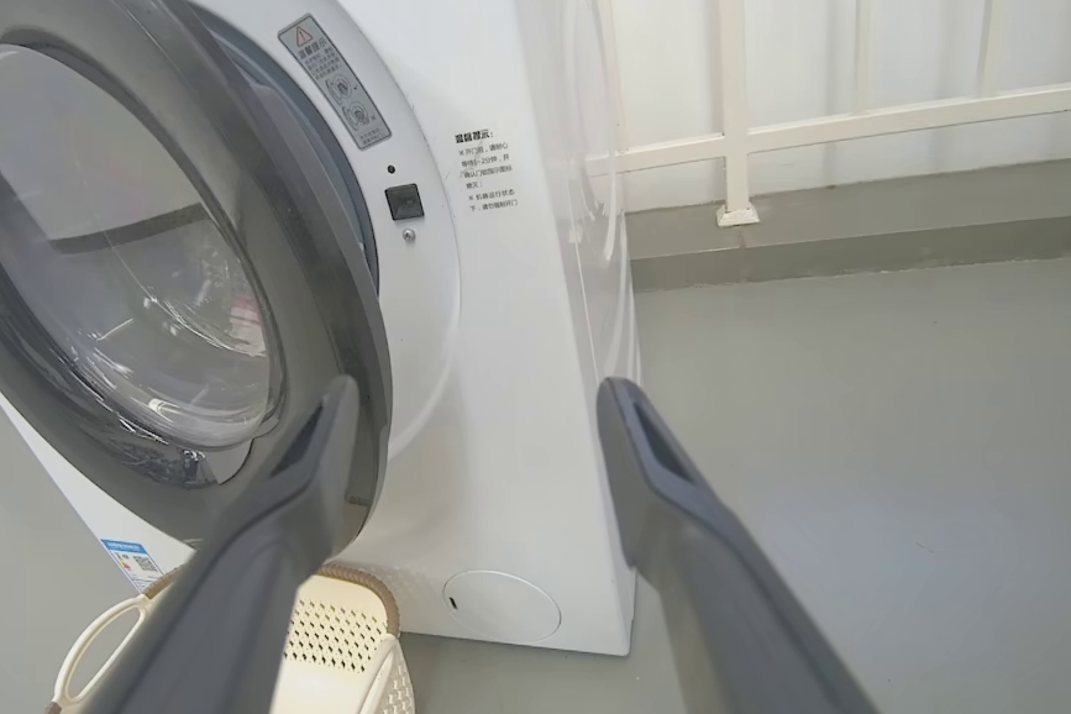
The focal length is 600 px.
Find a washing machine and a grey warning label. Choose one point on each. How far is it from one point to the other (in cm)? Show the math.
Washing machine: pixel (203, 83), depth ~ 22.7 cm
Grey warning label: pixel (306, 42), depth ~ 33.2 cm
Difference in the image plane ~ 6.1 cm
Depth difference = 33.2 - 22.7 = 10.5 cm
Total distance = sqrt(difference in the image plane**2 + depth difference**2) = sqrt(6.1**2 + 10.5**2) = 12.1 cm
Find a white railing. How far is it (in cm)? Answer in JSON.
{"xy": [1016, 104], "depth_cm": 84.9}
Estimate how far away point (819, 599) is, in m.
0.512
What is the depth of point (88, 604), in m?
0.734
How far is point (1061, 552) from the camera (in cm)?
49.4
